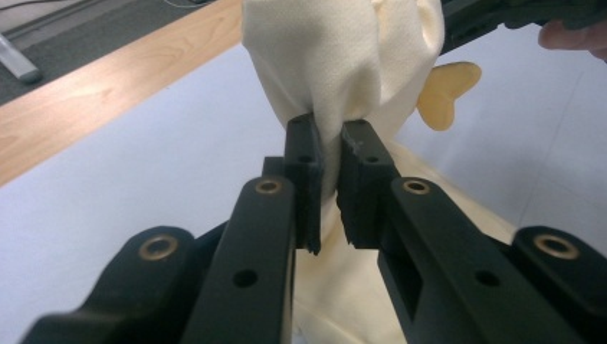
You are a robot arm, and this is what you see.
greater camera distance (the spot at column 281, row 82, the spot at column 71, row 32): the spot at column 71, row 32
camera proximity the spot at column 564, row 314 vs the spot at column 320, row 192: the spot at column 564, row 314
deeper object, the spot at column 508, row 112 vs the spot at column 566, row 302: the spot at column 508, row 112
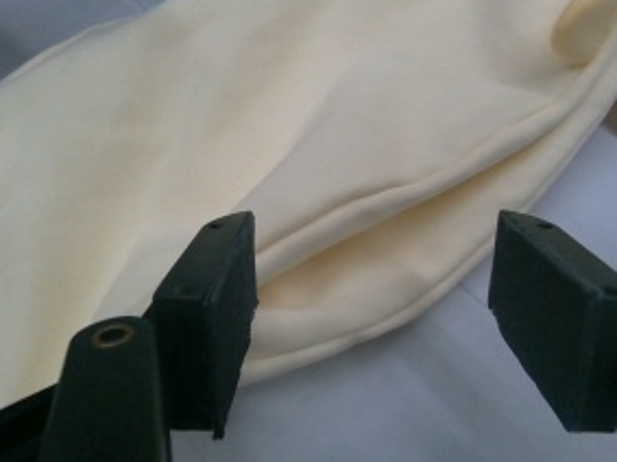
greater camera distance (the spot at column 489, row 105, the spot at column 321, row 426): the spot at column 489, row 105
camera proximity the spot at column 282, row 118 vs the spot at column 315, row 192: the spot at column 315, row 192
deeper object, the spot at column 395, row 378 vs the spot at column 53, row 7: the spot at column 53, row 7
